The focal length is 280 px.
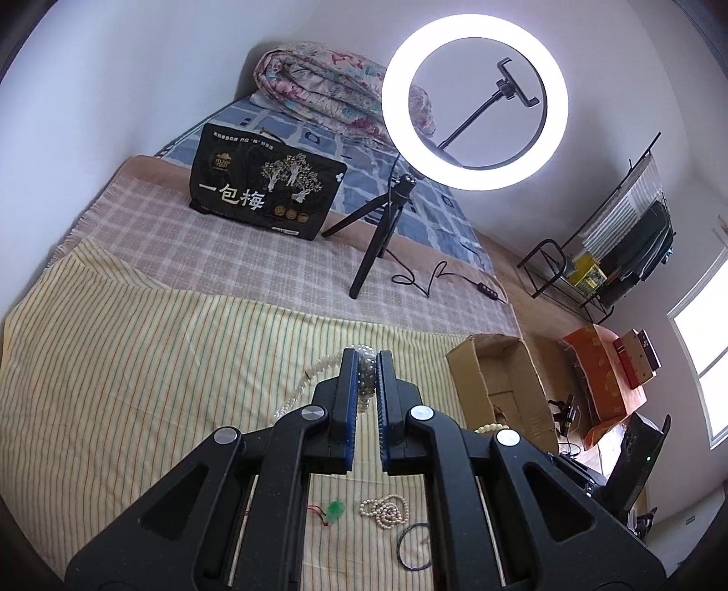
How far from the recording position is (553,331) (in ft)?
5.343

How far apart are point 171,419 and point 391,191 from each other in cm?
40.7

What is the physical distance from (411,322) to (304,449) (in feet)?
1.369

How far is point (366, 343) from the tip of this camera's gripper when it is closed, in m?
0.269

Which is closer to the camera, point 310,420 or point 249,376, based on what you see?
point 310,420

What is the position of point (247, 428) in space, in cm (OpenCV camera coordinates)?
(-12.1, 14.6, 24.3)

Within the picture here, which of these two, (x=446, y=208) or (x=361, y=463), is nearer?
(x=361, y=463)

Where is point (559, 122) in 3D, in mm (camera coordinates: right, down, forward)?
(266, -225, 265)

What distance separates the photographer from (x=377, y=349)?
1.298 feet

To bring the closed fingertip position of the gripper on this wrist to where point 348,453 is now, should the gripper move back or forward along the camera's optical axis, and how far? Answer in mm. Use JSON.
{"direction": "back", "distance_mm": 65}

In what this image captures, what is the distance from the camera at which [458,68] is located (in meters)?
1.132

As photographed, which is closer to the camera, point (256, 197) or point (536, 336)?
point (256, 197)

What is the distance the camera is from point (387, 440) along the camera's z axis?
0.242ft

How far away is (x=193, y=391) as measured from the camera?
0.774ft

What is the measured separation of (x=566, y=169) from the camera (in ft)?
5.092

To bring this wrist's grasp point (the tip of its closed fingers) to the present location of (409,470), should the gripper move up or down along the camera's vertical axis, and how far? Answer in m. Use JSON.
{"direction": "down", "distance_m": 0.018}

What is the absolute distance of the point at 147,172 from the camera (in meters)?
0.361

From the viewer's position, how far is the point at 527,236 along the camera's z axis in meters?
2.032

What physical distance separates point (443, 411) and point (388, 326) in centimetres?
15.5

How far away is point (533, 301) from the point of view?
1737 millimetres

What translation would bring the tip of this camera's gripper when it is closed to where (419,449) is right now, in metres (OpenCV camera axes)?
(0.016, 0.012, -0.061)

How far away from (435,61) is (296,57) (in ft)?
2.772

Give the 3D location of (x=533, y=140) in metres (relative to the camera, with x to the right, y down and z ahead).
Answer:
(0.241, -0.211, 0.310)

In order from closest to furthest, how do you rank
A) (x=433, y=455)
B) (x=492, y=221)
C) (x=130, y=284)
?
(x=433, y=455) < (x=130, y=284) < (x=492, y=221)

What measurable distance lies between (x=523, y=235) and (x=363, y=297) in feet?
6.873

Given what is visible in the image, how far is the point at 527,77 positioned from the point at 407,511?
6.451 feet

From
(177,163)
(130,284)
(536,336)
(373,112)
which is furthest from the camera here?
(536,336)
